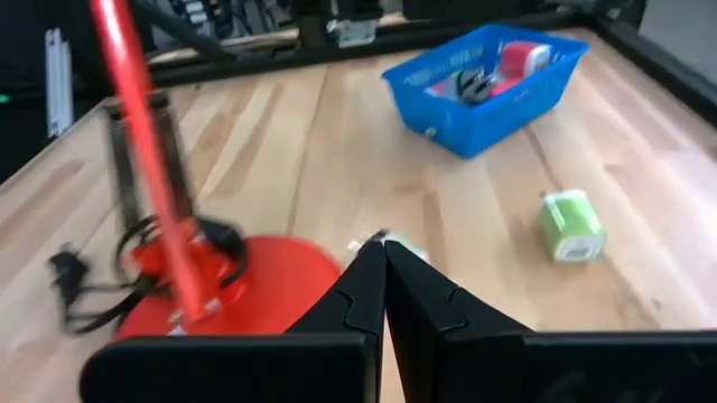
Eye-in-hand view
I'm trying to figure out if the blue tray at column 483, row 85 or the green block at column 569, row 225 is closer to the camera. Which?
The green block

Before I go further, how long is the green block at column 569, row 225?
Roughly 4.6 cm

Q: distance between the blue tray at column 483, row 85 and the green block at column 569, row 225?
Roughly 15.0 cm

